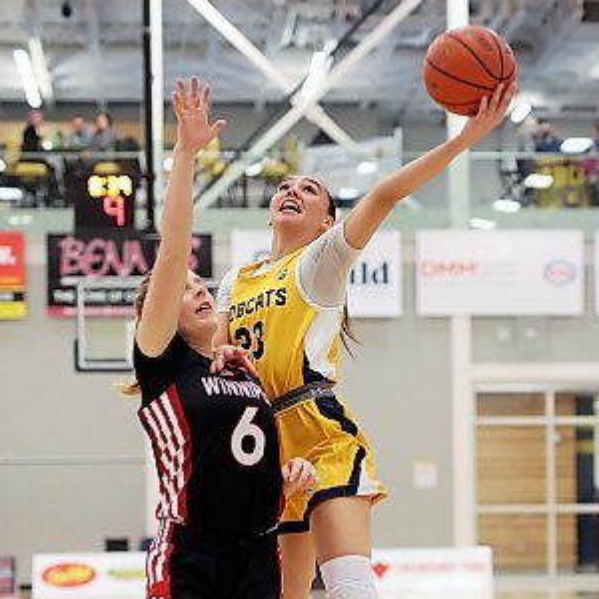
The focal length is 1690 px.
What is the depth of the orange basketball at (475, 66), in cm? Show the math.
Edge pixels: (430, 98), (501, 36)
Physical size ≈ 25.5 cm
Size in the image = √((501 - 430)² + (98 - 36)²) = 94 px
Distance from the camera = focal length · physical size / size in the image = 1690 · 25.5 / 94 = 458.5 cm
